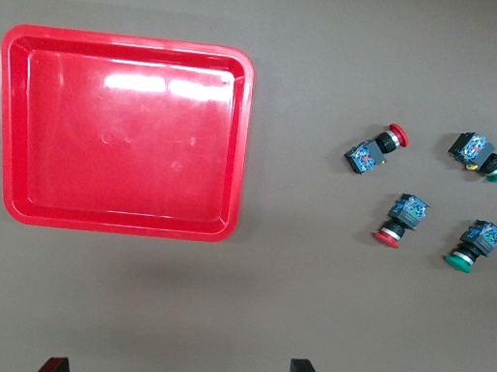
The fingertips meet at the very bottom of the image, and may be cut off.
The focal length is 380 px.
- What two moves in the plane at right angles to the fingers would put the TCP in line with the red tray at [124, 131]? Measure in centimeters. Leave out the unit. Positive means right and up.
= [-10.3, +16.3]
- Robot self-check: advance 50 cm in gripper direction; still short of the red tray? Write 1 for yes and 0 for no.
= 0
